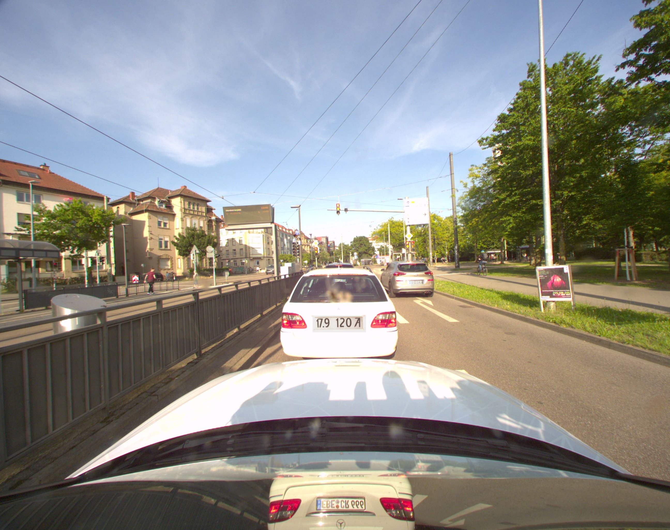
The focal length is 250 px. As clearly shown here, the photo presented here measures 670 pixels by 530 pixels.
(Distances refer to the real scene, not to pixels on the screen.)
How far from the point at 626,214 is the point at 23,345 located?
68.0ft

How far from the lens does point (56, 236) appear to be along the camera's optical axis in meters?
27.0

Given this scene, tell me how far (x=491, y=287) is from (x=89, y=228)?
1574 inches

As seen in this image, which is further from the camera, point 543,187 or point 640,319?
point 543,187

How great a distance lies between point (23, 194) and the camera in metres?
33.0

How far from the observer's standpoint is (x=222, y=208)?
28.0 feet

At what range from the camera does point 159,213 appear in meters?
45.7

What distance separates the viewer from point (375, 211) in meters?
19.3

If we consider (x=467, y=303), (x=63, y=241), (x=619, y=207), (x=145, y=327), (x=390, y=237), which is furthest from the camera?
(x=390, y=237)

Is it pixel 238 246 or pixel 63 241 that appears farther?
pixel 238 246

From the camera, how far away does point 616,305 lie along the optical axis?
6.43m

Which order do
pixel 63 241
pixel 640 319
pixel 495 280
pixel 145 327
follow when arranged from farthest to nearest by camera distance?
pixel 63 241
pixel 495 280
pixel 640 319
pixel 145 327

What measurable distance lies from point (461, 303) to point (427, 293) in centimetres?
181

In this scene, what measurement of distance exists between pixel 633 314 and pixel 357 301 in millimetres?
6306

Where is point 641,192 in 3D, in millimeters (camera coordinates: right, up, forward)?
(15463, 3603, 12837)

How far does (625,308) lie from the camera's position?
6051mm

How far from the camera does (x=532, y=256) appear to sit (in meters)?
28.9

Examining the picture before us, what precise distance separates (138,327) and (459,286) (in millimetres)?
12873

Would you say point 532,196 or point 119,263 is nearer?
point 532,196

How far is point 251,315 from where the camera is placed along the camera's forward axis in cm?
584

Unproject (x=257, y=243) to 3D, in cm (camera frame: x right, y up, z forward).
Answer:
(-2447, 592, 7498)

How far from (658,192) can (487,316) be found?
8293 mm

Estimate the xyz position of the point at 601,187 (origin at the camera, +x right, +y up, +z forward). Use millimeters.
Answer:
(12907, 3677, 12336)
